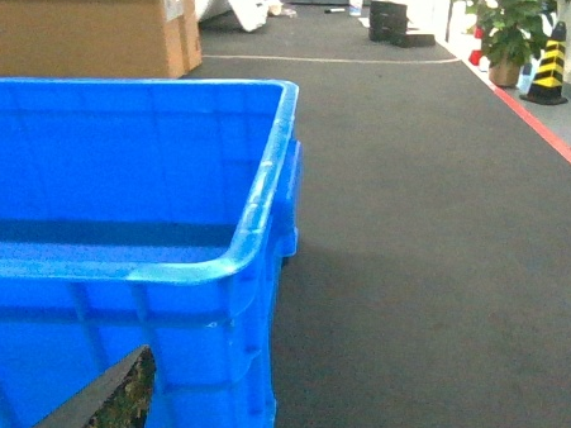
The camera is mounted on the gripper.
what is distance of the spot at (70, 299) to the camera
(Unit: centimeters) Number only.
23.1

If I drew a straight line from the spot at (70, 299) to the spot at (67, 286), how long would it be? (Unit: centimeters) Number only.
0.7

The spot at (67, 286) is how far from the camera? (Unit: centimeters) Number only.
22.8

